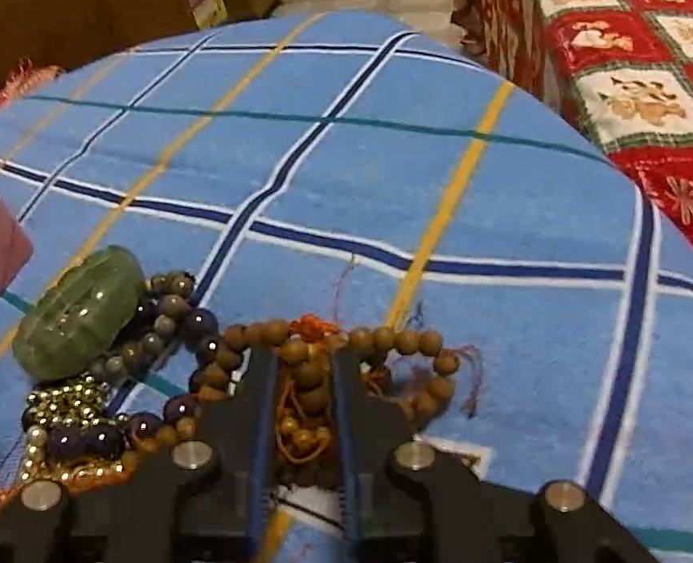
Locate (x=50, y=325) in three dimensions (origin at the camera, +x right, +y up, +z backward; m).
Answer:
(-0.107, -0.018, -0.156)

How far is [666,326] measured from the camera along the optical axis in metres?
0.120

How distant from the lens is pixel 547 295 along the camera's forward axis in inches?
5.78

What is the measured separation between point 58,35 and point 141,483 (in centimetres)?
134.7

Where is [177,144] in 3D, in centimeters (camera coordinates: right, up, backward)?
(-9.5, 7.7, -26.0)

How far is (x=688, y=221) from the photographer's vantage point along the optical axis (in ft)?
0.608

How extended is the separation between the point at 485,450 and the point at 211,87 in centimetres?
26.9

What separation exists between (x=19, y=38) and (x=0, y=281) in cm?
125.1

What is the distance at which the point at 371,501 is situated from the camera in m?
0.075

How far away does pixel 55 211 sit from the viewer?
0.246 meters

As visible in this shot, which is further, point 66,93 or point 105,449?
point 66,93

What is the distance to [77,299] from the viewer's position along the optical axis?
6.38 inches

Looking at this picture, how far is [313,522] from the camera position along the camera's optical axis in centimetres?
12.8

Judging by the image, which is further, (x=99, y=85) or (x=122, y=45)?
(x=122, y=45)

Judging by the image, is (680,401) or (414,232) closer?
(680,401)

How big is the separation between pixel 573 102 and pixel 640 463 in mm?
263

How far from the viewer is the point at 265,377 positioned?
10.6 cm
